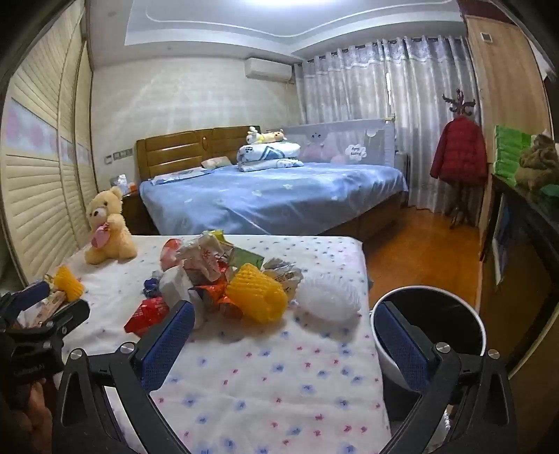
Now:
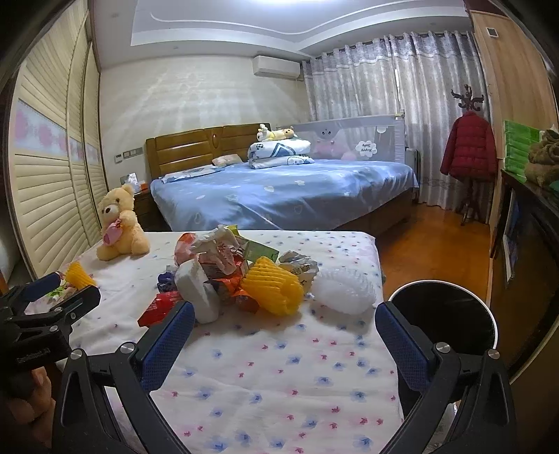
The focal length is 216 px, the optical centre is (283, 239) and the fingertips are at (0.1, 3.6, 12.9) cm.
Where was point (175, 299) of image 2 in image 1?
[160, 306]
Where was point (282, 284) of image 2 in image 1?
[266, 292]
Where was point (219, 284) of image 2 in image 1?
[203, 291]
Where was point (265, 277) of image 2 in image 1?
[248, 284]
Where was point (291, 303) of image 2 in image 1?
[275, 310]
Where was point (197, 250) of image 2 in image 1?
[183, 257]
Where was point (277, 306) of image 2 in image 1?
[261, 313]
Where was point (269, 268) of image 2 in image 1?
[253, 275]
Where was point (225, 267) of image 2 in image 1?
[210, 273]
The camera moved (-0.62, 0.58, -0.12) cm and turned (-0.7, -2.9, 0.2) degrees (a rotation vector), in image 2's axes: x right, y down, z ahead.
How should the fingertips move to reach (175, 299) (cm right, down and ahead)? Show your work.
Same point in image 1: (160, 306)
Lens distortion: too large to triangulate
Depth by eye ≈ 23.5 cm
Right of the camera ≈ -13.4 cm
Down from the camera ≈ 7.4 cm
From the fingertips = (right, down, depth) − fingertips = (-13.4, 7.4, 23.5) − (0.1, 3.6, 12.9) = (-13.5, 3.8, 10.6) cm
Between the fingers? no
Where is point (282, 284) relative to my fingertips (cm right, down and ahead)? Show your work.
Same point in image 1: (266, 292)
Lens distortion: small
With the camera's turn undone = (266, 292) rotated by (0.7, 2.9, -0.2) degrees = (277, 289)
Shift in x = 277 − 282 = -5 px, too small to triangulate
Depth by eye ≈ 24.9 cm
Right of the camera = (x − centre x) × depth ÷ focal length = (282 − 283) × 24.9 ÷ 216 = -0.1 cm
Down from the camera = (y − centre y) × depth ÷ focal length = (284 − 239) × 24.9 ÷ 216 = 5.2 cm
From the fingertips = (right, down, depth) − fingertips = (-0.1, 5.2, 24.9) − (0.1, 3.6, 12.9) = (-0.2, 1.6, 12.0) cm
Between the fingers? no
